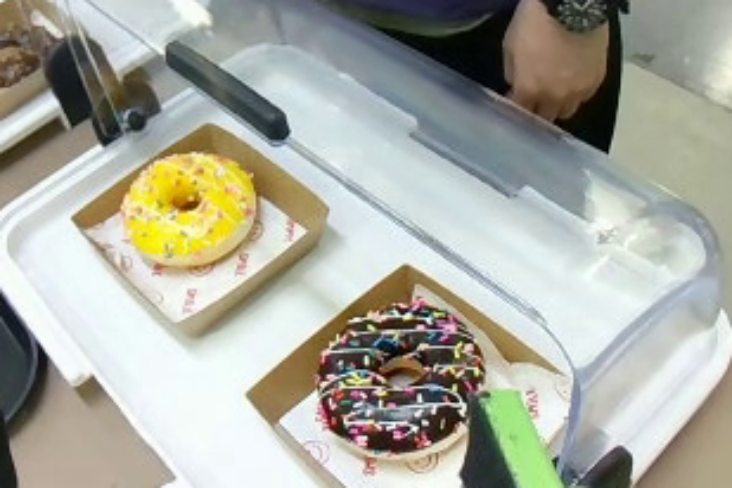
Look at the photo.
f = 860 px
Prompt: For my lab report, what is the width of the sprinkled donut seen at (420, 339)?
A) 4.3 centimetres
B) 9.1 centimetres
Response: B) 9.1 centimetres

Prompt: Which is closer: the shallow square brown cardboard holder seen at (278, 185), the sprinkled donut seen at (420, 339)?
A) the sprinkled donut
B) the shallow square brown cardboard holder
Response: A) the sprinkled donut

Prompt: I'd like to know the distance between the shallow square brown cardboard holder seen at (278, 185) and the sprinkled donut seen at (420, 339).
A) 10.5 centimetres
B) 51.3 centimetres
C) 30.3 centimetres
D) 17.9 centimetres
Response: D) 17.9 centimetres

